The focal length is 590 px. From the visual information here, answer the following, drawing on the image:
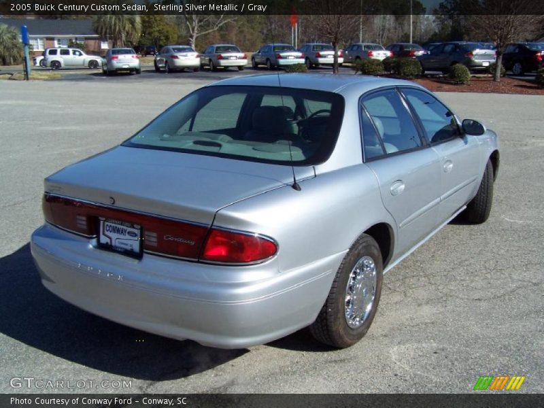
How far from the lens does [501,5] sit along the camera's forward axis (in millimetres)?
22516

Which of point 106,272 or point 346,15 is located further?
point 346,15

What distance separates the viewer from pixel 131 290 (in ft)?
9.86

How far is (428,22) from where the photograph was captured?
68562mm

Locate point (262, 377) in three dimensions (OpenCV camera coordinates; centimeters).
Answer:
(-5, 98, 331)

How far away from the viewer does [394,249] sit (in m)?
3.99

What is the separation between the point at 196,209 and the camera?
2910 mm

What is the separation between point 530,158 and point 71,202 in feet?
27.2

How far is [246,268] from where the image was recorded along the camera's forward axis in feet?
9.41

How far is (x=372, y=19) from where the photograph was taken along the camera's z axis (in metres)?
50.7

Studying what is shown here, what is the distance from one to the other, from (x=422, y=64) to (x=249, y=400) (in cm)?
3017

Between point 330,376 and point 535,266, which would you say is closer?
point 330,376

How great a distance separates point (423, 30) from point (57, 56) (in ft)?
136

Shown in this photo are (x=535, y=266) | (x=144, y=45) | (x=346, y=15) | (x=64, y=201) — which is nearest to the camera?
(x=64, y=201)

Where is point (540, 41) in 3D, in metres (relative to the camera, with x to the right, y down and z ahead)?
(18.75, -11.38, 41.03)

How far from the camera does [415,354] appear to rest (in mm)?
3562

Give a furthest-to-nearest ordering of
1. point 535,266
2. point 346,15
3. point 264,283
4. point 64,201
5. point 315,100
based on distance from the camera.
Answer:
point 346,15, point 535,266, point 315,100, point 64,201, point 264,283

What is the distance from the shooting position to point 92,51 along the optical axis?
7112 cm

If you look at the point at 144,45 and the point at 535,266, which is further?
the point at 144,45

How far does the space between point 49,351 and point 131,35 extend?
70081 millimetres

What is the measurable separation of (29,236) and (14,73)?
1366 inches

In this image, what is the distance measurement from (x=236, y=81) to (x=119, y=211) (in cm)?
180

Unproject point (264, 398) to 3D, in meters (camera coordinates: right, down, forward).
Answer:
(-0.04, 1.03, 3.12)
